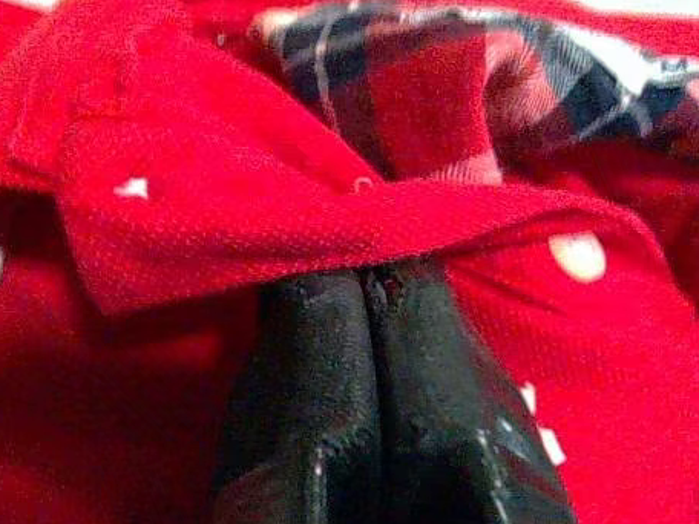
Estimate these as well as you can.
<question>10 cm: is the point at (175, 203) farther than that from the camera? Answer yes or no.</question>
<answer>no</answer>
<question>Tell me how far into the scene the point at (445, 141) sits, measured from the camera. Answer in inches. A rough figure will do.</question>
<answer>It's about 4 in away.</answer>
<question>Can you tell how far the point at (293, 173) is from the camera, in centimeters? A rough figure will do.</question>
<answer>Looks like 9 cm.</answer>
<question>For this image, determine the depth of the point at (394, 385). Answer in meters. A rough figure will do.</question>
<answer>Roughly 0.07 m.</answer>
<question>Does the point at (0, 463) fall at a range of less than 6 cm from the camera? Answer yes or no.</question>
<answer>no</answer>
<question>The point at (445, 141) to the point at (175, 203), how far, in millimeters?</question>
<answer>Around 47 mm, point to point.</answer>
